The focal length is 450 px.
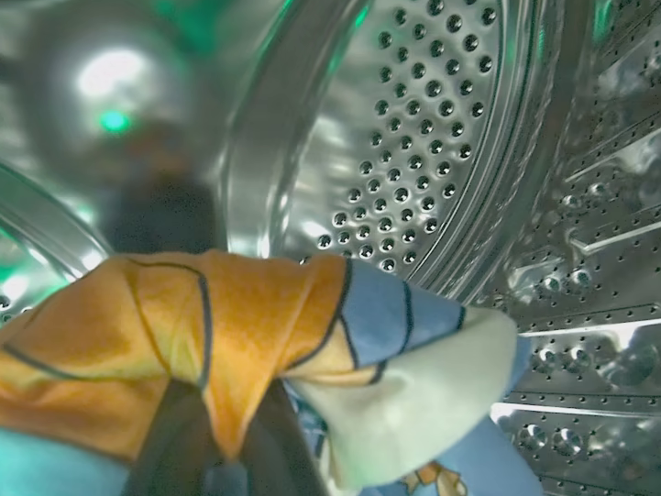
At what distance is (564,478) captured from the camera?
0.819 ft

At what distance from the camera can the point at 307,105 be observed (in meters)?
0.284

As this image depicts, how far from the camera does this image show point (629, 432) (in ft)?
0.783

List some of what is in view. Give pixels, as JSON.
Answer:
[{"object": "steel perforated drum", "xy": [422, 117]}, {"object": "clothes", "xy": [128, 347]}]

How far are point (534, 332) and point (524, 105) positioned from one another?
0.139 metres

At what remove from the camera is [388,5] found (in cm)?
27.0

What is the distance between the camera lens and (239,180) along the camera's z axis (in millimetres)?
286

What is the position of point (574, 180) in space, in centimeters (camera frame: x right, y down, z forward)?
(14.0, -4.0, 29.3)

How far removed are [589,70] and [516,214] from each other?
3.58 inches

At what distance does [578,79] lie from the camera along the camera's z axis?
288mm

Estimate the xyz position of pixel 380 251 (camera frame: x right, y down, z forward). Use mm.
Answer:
(34, 3, 329)

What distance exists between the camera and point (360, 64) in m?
0.283

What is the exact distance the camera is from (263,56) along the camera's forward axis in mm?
261

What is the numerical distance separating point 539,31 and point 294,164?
0.528 feet

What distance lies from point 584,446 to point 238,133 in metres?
0.254
